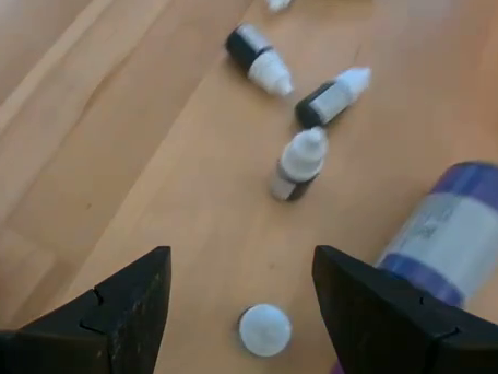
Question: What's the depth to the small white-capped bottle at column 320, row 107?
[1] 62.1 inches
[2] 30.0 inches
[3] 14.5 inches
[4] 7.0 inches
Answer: 4

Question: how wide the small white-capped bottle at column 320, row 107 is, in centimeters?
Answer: 1.6 centimeters

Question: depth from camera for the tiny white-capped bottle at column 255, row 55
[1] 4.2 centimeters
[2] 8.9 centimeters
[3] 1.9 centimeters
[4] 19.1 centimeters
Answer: 4

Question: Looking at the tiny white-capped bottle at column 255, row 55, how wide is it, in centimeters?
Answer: 1.9 centimeters

